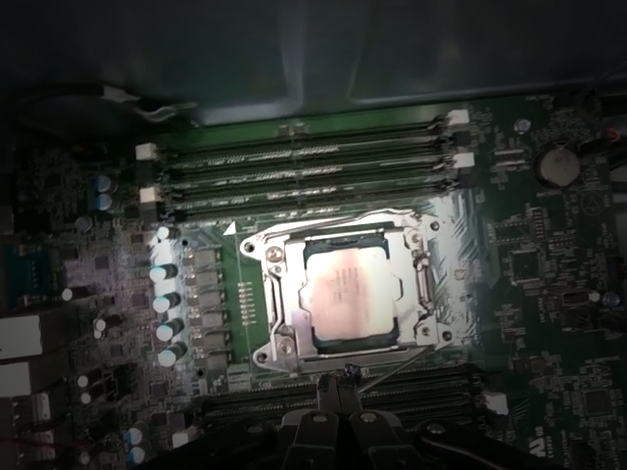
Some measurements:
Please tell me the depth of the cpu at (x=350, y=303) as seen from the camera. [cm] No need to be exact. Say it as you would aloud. nineteen centimetres
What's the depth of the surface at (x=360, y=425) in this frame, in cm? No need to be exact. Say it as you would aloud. eleven centimetres
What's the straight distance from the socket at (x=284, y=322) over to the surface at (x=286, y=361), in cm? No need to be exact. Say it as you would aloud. two centimetres
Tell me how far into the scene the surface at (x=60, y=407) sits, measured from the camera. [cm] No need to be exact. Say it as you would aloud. nineteen centimetres
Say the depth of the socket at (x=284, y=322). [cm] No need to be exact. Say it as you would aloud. twenty centimetres
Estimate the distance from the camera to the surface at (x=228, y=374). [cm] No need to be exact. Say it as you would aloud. twenty centimetres
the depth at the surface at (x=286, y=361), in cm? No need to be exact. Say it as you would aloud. twenty centimetres
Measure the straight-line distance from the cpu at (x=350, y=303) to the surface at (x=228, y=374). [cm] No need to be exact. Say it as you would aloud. seven centimetres
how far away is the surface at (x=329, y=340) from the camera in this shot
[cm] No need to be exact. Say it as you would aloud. nineteen centimetres
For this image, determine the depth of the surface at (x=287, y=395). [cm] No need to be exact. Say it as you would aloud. nineteen centimetres
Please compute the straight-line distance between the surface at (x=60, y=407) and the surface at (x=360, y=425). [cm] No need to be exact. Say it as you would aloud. sixteen centimetres
